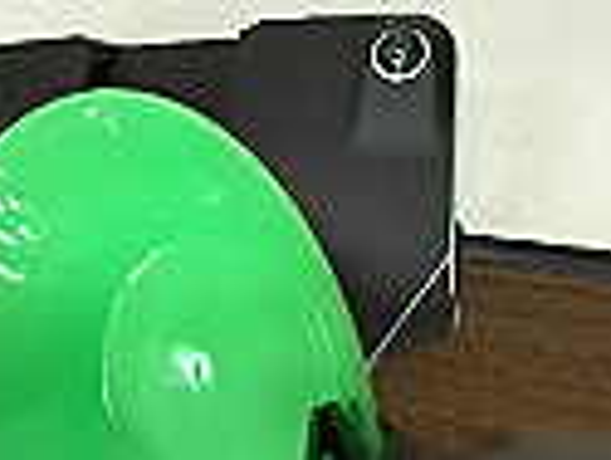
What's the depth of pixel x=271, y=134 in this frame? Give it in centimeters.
44.8
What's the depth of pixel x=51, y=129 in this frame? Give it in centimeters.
15.7
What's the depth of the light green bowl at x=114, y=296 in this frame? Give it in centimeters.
18.4
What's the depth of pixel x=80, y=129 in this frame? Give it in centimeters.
15.7
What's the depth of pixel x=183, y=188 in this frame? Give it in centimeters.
16.4
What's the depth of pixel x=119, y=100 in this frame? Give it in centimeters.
14.8
